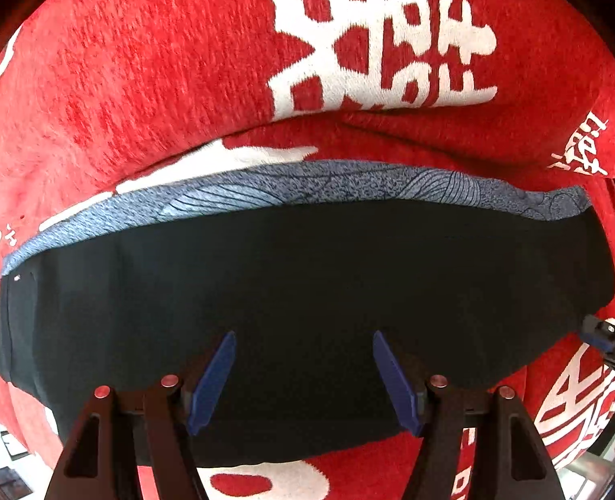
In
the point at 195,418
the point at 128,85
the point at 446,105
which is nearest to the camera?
the point at 195,418

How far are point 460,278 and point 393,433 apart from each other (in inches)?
4.53

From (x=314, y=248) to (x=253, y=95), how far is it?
0.389 feet

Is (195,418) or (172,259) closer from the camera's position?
(195,418)

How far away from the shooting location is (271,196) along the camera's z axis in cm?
17.5

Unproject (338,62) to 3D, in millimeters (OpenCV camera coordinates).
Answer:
(22, -134, 140)

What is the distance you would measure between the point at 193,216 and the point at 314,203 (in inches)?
3.58

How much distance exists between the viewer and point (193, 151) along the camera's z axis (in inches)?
7.39

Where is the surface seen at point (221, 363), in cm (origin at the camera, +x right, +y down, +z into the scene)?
(-3.6, 4.7, 9.1)

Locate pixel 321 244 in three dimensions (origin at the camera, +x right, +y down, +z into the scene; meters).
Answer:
(0.009, -0.004, 0.165)

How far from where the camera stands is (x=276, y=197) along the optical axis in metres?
0.175

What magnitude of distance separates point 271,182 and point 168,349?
136 mm

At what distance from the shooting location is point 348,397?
4.88 inches

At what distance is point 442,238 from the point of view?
16.8 centimetres

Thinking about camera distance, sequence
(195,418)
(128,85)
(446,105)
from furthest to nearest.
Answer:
1. (446,105)
2. (128,85)
3. (195,418)

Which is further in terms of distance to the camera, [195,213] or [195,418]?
[195,213]

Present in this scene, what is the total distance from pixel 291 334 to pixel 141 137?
0.613ft

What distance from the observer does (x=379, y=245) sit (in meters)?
0.165

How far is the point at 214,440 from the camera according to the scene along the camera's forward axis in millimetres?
111

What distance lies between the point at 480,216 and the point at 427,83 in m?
0.121

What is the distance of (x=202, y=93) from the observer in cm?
14.0

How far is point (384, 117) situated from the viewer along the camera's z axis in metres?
0.187

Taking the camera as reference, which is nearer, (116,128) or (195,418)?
(195,418)
